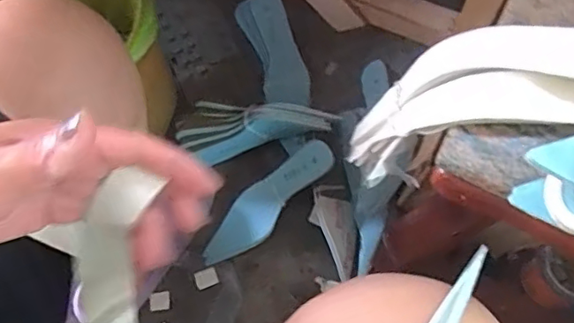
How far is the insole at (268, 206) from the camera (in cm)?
85.3
